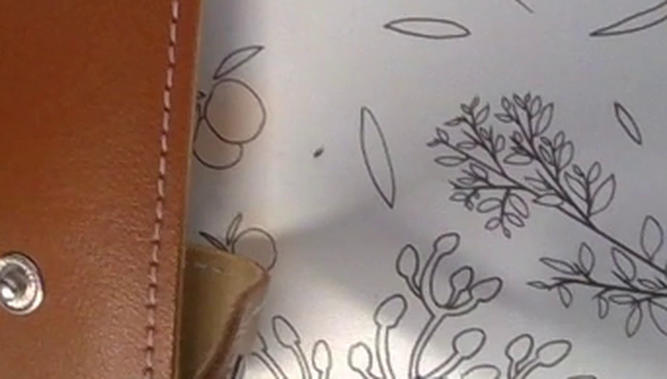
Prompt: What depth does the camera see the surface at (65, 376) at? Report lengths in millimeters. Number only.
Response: 119

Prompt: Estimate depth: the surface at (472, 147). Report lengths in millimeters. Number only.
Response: 113

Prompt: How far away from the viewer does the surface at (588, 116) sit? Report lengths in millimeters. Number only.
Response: 109

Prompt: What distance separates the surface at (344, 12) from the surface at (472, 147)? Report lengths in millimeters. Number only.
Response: 25

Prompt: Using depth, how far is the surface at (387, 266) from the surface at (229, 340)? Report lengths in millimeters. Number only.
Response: 24

